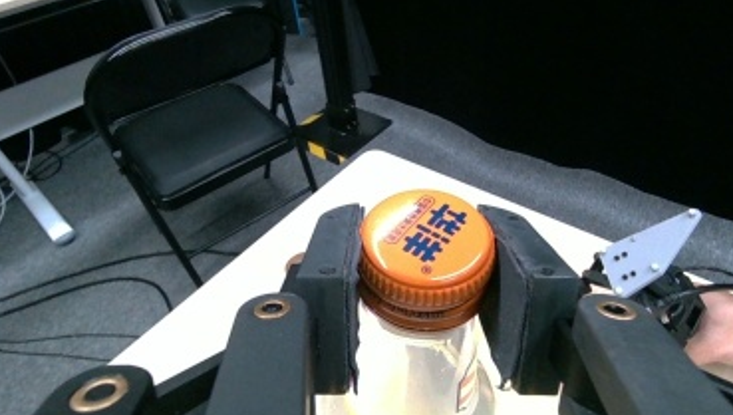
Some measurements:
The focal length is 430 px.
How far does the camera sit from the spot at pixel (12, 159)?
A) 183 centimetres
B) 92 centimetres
A

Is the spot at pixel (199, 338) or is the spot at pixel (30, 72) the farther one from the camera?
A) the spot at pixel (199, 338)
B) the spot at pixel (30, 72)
B

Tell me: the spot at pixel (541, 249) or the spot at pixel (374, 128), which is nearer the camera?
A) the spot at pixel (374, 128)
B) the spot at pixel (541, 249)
B

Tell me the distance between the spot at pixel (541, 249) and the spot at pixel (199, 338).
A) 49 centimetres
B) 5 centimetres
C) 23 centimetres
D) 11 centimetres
A

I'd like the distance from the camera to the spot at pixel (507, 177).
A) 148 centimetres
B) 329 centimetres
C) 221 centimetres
A

